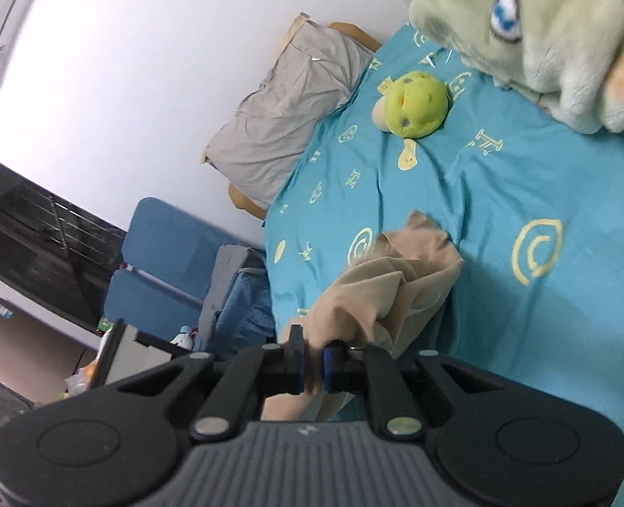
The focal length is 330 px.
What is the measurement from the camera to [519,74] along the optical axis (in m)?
0.253

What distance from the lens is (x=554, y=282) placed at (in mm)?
228

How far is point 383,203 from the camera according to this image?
0.551 meters

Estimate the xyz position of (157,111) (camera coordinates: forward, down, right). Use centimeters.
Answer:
(115.5, -58.6, -63.6)

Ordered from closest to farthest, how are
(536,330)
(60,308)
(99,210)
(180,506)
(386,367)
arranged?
1. (180,506)
2. (386,367)
3. (536,330)
4. (99,210)
5. (60,308)

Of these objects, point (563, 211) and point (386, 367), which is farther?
point (563, 211)

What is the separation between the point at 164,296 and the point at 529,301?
1.583 m

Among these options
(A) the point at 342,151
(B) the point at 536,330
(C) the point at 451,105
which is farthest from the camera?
(A) the point at 342,151

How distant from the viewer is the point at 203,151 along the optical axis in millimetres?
1156

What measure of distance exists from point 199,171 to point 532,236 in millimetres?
1296

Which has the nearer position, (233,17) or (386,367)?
(386,367)

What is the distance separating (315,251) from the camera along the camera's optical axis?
0.701m

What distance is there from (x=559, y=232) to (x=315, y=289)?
45.0 centimetres

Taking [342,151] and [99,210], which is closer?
[342,151]

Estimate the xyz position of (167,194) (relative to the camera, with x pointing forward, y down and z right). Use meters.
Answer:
(1.350, -0.261, -0.643)

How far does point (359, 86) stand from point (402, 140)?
0.486m

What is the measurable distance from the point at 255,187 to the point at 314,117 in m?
0.326

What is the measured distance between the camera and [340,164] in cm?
80.2

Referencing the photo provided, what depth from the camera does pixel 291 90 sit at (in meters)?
1.003

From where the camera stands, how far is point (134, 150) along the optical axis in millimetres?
1222

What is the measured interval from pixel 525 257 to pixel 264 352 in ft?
0.920

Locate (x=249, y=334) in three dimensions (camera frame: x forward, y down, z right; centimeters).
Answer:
(122.0, 31.3, -24.2)

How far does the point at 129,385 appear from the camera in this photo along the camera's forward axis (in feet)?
0.217
